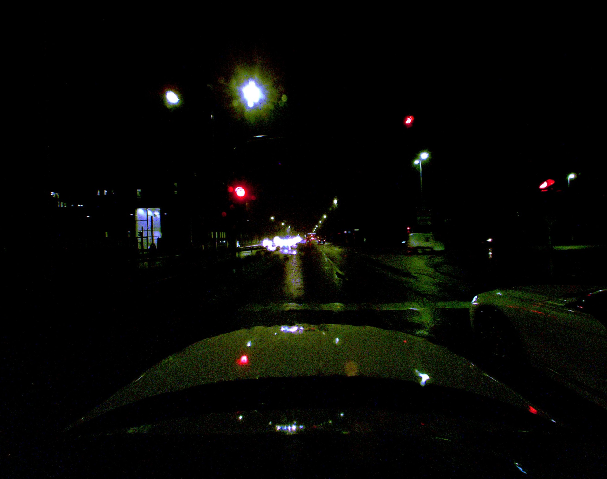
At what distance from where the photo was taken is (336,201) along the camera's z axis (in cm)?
5873

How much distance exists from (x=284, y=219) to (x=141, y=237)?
2431 centimetres

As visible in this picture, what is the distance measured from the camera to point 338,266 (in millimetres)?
11982

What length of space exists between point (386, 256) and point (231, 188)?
1298 centimetres

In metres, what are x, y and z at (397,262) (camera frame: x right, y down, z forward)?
(5.28, 1.44, 13.45)

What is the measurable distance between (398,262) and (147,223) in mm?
29543

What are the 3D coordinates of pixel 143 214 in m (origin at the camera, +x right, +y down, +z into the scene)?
(-20.20, -2.91, 27.92)

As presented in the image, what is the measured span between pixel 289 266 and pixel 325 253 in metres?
8.50

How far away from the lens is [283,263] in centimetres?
1420

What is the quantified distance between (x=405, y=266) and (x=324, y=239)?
45.7 meters

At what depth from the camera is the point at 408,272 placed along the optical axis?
9.66m

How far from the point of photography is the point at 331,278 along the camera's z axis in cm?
863

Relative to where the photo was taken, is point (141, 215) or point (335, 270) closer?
point (335, 270)

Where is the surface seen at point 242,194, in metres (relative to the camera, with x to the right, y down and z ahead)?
(-2.53, -1.67, 8.80)

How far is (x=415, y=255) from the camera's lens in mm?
17421

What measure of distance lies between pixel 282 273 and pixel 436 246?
49.8 ft

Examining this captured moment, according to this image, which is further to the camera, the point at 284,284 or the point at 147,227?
the point at 147,227

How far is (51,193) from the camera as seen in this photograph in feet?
9.55

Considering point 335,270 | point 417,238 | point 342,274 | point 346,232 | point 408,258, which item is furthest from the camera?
point 346,232

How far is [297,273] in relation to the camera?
32.9 feet

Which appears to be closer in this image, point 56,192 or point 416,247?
point 56,192

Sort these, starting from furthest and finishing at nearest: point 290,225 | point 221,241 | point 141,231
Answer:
point 221,241
point 290,225
point 141,231

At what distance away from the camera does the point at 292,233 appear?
1674 inches
